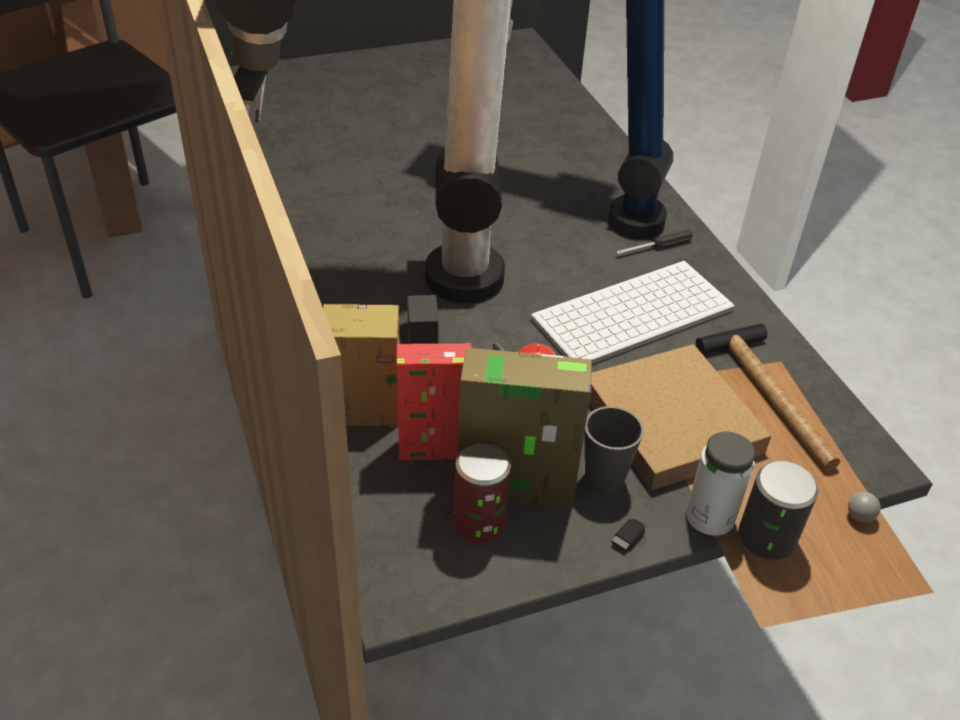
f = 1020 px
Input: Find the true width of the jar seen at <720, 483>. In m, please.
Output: Roughly 0.06 meters
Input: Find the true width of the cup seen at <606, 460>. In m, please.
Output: Roughly 0.06 meters
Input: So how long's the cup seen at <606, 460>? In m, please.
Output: Roughly 0.11 meters
